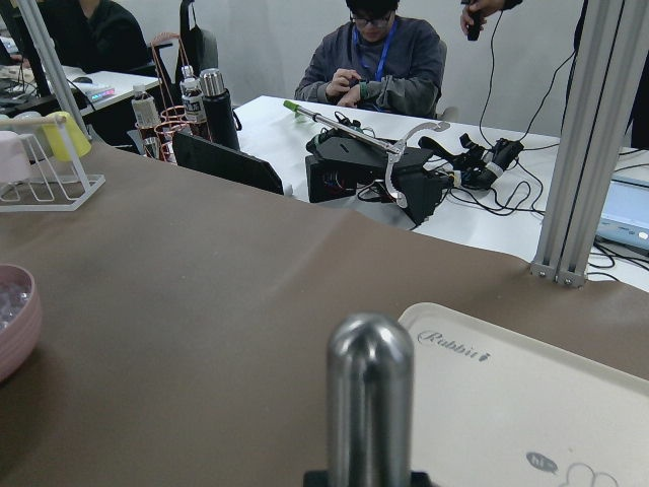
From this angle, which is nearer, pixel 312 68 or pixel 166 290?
pixel 166 290

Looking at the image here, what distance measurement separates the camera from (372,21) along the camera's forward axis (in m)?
1.70

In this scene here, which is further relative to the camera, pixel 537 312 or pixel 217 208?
pixel 217 208

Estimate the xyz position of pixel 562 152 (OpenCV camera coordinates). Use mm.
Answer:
(283, -107, 561)

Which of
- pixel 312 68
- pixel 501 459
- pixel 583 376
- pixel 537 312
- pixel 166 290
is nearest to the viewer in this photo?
pixel 501 459

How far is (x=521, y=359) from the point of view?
0.55m

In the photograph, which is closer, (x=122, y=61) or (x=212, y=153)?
(x=212, y=153)

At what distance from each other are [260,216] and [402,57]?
1.18m

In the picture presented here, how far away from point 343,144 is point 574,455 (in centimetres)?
75.6

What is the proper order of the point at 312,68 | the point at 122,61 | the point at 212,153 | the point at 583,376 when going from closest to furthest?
the point at 583,376 < the point at 212,153 < the point at 312,68 < the point at 122,61

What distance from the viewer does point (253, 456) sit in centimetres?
48.7

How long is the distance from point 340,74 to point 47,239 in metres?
1.14

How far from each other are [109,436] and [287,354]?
0.22m

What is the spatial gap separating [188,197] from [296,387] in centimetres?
54.5

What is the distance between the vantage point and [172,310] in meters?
0.68

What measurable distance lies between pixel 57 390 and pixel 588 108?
2.327 ft

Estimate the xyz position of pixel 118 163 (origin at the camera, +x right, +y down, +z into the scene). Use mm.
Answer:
(-502, -189, 1134)

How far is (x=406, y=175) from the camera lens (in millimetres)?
921

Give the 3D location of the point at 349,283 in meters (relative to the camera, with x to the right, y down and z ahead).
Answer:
(0.035, 0.062, 0.694)

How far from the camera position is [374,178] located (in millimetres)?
1048

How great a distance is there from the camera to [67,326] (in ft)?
2.22

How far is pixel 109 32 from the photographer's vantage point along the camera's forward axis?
2320 mm

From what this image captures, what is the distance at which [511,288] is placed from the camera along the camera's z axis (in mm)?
649
